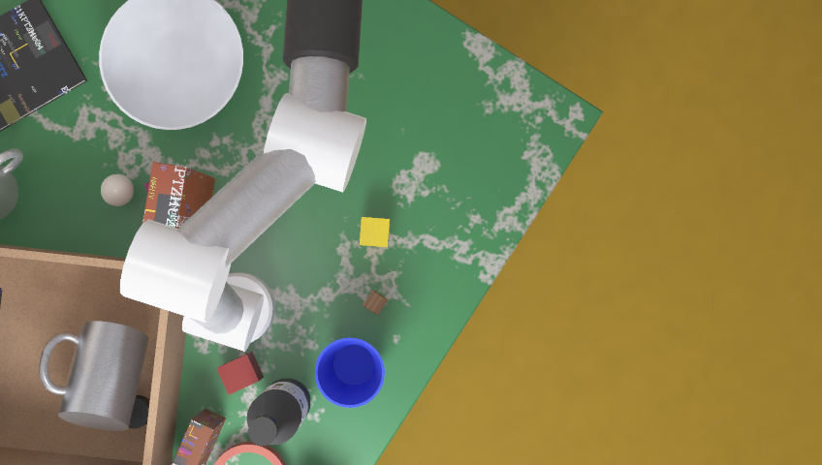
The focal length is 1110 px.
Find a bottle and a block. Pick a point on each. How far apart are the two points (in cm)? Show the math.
Bottle: pixel (278, 412), depth ≈ 121.5 cm
Block: pixel (239, 373), depth ≈ 134.6 cm
Gap in the image plane ≈ 6.8 cm
Depth gap = 134.6 − 121.5 = 13.1 cm
Distance = √(gap in the image plane² + depth gap²) = √(6.8² + 13.1²) = 14.8 cm
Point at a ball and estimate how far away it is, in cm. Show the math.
Pixel: (116, 190)
Edges: (101, 190), (133, 190)
Apparent size = 133 − 101 = 32 px
Physical size ≈ 3.8 cm
Depth = focal length × physical size ÷ apparent size = 1110 × 3.8 ÷ 32 = 131.8 cm
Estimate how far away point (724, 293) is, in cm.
201.9
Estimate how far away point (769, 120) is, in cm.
202.5
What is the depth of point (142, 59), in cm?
139.5
